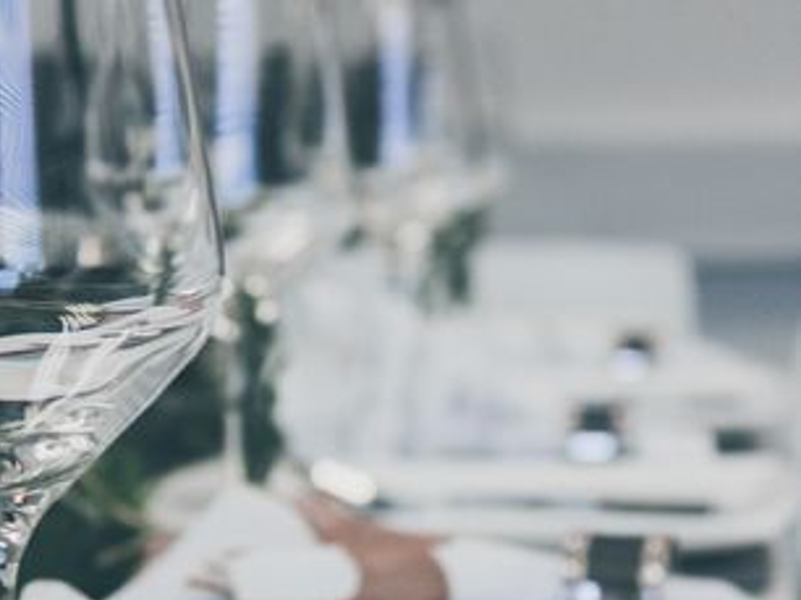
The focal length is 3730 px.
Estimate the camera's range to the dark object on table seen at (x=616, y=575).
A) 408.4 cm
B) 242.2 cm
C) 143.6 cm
C
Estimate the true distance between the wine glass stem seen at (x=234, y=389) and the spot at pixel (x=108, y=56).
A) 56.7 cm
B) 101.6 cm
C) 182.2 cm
A
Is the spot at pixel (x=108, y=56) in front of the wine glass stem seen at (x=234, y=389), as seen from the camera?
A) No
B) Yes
B
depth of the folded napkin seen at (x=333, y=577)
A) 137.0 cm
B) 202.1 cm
A
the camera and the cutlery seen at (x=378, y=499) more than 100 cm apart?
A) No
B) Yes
B
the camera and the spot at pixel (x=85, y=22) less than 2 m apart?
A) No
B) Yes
B
